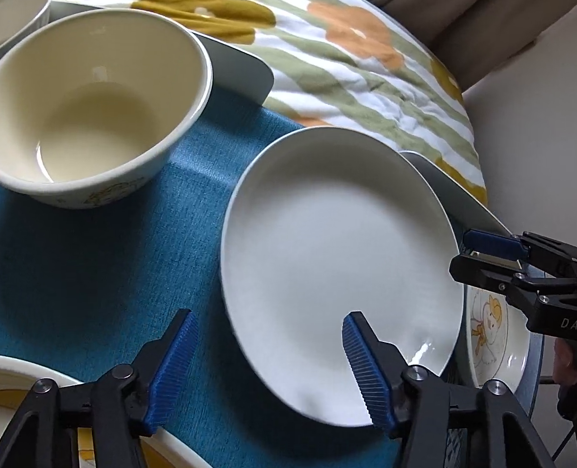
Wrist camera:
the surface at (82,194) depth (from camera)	3.6 in
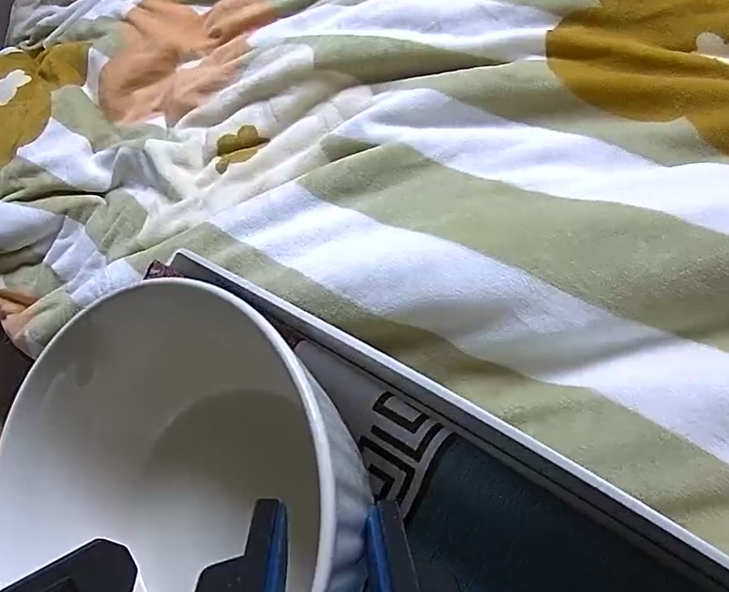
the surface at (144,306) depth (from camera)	5.6 in
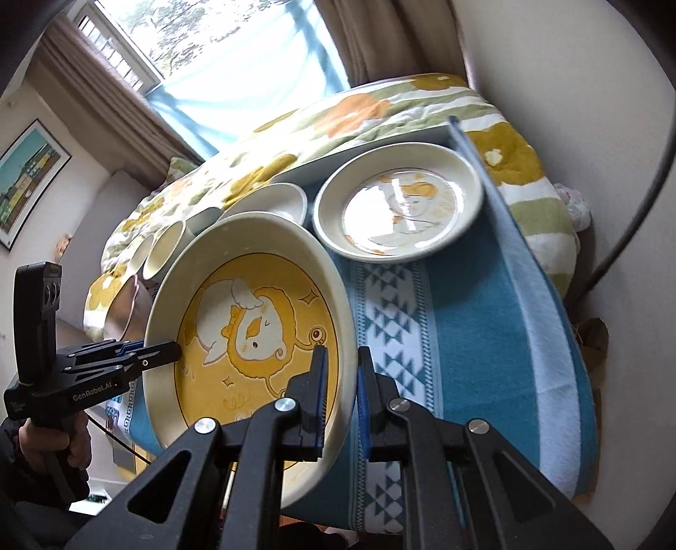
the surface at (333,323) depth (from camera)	5.5 in
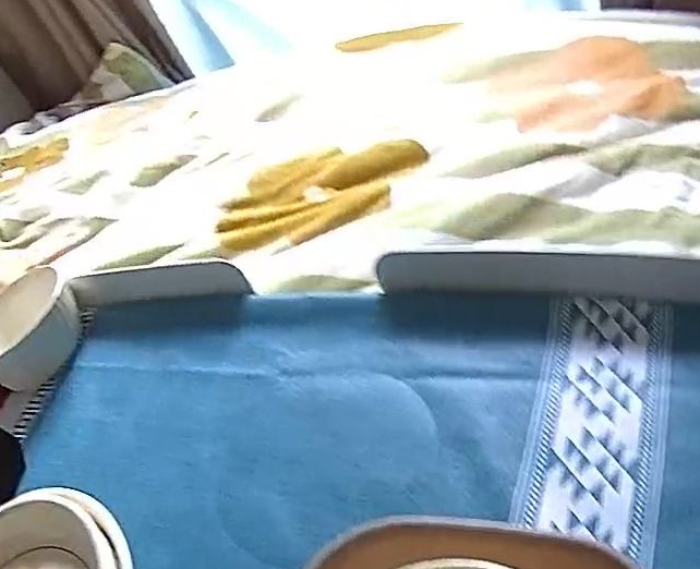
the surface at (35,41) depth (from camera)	67.9 in
